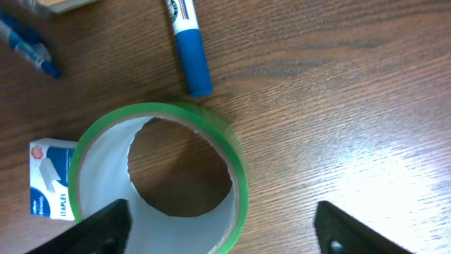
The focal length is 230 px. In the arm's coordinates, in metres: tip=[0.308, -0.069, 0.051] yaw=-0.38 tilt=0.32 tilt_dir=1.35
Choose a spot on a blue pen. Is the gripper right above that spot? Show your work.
Blue pen: at (24, 41)
Going straight down, the gripper lands at: (228, 167)
Offset right in the image ≈ -0.133 m
Offset up in the image ≈ 0.083 m
Image right, in the arm's axes = (cos(yaw), sin(yaw)) = (cos(-0.38), sin(-0.38)) = (0.929, -0.371)
Image up, in the arm's axes = (-sin(yaw), cos(yaw)) = (0.371, 0.929)
Move = offset right × image right + offset up × image up = -0.133 × (0.929, -0.371) + 0.083 × (0.371, 0.929) = (-0.093, 0.126) m
New position = tip + move = (0.308, -0.069) + (-0.093, 0.126) = (0.215, 0.057) m
Distance to move = √((-0.093)² + 0.126²) = 0.157 m
Lined up (within 0.02 m)? 0.157 ≥ 0.02, so no
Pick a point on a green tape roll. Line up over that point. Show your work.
Green tape roll: at (163, 233)
Going straight down, the gripper lands at: (228, 167)
Offset right in the image ≈ -0.040 m
Offset up in the image ≈ -0.038 m
Image right, in the arm's axes = (cos(yaw), sin(yaw)) = (cos(-0.38), sin(-0.38)) = (0.929, -0.371)
Image up, in the arm's axes = (-sin(yaw), cos(yaw)) = (0.371, 0.929)
Move = offset right × image right + offset up × image up = -0.040 × (0.929, -0.371) + (-0.038) × (0.371, 0.929) = (-0.051, -0.020) m
New position = tip + move = (0.308, -0.069) + (-0.051, -0.020) = (0.257, -0.089) m
Distance to move = √((-0.051)² + (-0.020)²) = 0.055 m
Lined up before moving (within 0.02 m)? 0.055 ≥ 0.02, so no
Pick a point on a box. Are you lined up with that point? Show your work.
Box: at (51, 151)
Going straight down, the gripper lands at: (228, 167)
Offset right in the image ≈ -0.115 m
Offset up in the image ≈ 0.012 m
Image right, in the arm's axes = (cos(yaw), sin(yaw)) = (cos(-0.38), sin(-0.38)) = (0.929, -0.371)
Image up, in the arm's axes = (-sin(yaw), cos(yaw)) = (0.371, 0.929)
Move = offset right × image right + offset up × image up = -0.115 × (0.929, -0.371) + 0.012 × (0.371, 0.929) = (-0.102, 0.054) m
New position = tip + move = (0.308, -0.069) + (-0.102, 0.054) = (0.206, -0.015) m
Distance to move = √((-0.102)² + 0.054²) = 0.115 m
Lined up (within 0.02 m)? 0.115 ≥ 0.02, so no
